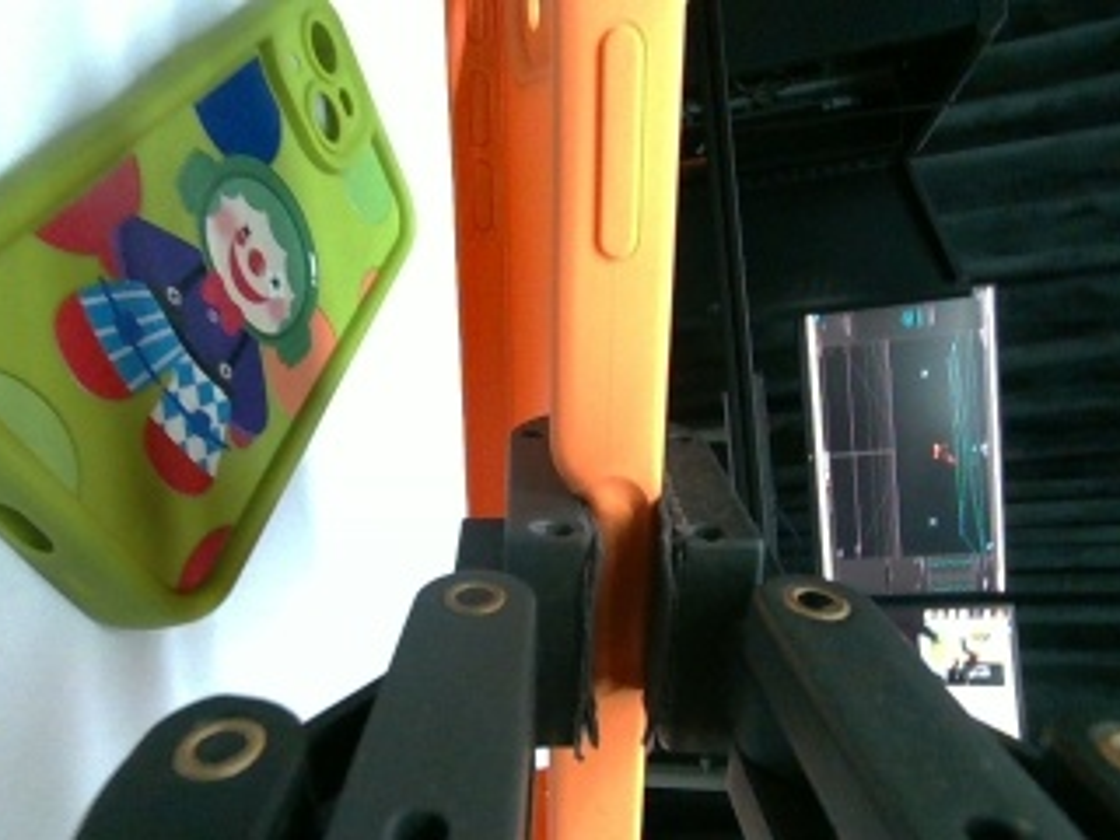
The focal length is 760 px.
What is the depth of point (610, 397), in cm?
7.8
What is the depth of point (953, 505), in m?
1.374
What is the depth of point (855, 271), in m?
1.363
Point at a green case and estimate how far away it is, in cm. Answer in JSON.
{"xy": [99, 337], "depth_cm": 12.3}
